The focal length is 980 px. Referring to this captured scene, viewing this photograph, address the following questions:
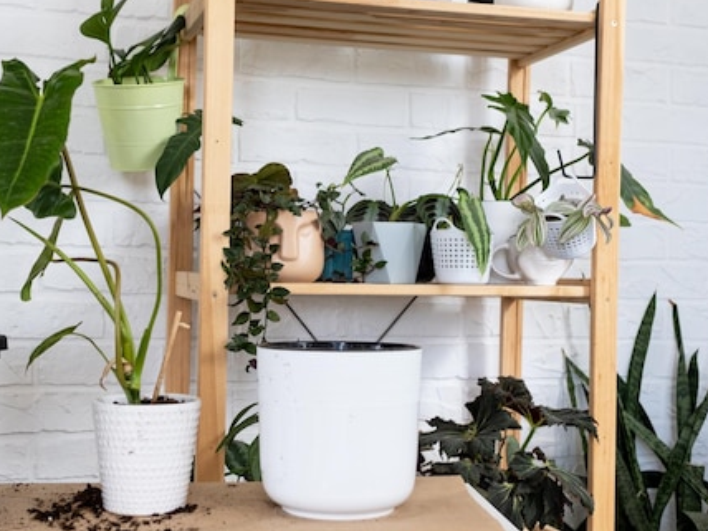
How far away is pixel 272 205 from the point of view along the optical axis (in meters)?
1.55

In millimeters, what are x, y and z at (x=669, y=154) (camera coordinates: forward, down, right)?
(2152, -240, 683)

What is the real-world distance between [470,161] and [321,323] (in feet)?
1.49

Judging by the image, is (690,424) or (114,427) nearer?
(114,427)

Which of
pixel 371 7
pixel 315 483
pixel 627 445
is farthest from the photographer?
pixel 627 445

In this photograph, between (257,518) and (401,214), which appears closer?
(257,518)

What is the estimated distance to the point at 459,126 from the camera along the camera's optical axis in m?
2.01

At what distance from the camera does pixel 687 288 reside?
2.17 metres

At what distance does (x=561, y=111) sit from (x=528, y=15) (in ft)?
0.65

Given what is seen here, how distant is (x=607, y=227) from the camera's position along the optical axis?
1.64m

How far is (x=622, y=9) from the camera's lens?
5.52ft

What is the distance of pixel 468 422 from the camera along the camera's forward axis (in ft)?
6.11

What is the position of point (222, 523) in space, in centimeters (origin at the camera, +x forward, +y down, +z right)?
(114, 30, -15)

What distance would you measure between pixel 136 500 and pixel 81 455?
26.9 inches

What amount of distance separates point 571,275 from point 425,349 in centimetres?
36

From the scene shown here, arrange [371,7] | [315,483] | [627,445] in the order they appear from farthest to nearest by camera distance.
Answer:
[627,445] > [371,7] > [315,483]

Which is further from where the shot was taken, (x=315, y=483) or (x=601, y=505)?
(x=601, y=505)

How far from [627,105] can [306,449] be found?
1312mm

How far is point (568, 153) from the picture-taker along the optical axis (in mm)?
2078

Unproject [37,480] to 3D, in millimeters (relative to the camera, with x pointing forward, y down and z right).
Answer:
(1775, 393, -579)

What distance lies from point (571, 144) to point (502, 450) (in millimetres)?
659

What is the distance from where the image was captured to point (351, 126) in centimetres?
195

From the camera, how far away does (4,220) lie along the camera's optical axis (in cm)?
173
